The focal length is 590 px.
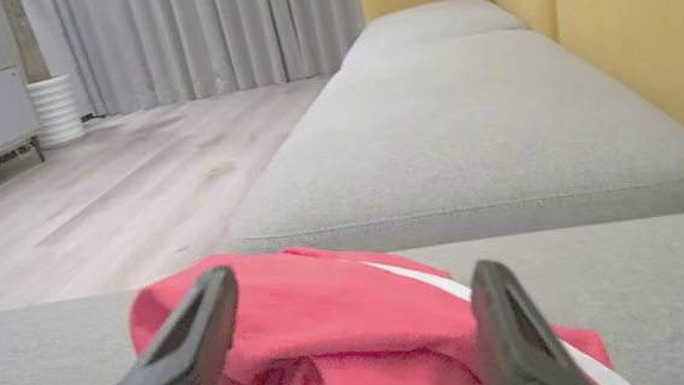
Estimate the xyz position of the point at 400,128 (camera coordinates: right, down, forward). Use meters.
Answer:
(0.077, -0.083, 0.772)

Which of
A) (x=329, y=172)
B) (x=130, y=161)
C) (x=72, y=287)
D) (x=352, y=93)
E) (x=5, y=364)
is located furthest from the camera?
(x=130, y=161)

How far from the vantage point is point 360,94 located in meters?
1.030

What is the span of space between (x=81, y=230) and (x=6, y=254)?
22.4cm

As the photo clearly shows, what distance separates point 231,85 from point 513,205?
3391 millimetres

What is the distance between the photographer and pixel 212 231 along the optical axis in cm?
157.8

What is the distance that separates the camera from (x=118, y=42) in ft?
12.354

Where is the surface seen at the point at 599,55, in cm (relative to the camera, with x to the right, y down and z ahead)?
(47.8, -25.3, 110.1)

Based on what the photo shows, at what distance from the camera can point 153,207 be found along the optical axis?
1.897 meters

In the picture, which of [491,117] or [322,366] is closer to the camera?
[322,366]

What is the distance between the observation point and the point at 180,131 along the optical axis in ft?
9.625

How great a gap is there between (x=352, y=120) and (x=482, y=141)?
248mm

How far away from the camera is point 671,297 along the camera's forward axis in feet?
1.006

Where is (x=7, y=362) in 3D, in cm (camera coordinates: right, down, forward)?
(-22.3, 11.4, 38.3)

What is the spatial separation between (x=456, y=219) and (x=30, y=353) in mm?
387

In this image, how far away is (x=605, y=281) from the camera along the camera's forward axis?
0.333 metres

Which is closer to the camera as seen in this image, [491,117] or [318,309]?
[318,309]

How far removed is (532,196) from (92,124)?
3622mm

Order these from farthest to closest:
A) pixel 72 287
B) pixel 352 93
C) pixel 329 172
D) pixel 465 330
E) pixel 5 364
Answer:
pixel 72 287
pixel 352 93
pixel 329 172
pixel 5 364
pixel 465 330

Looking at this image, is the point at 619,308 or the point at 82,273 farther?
the point at 82,273

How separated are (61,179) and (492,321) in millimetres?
2718

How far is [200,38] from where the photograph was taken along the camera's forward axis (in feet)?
12.157

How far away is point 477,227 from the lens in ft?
1.894
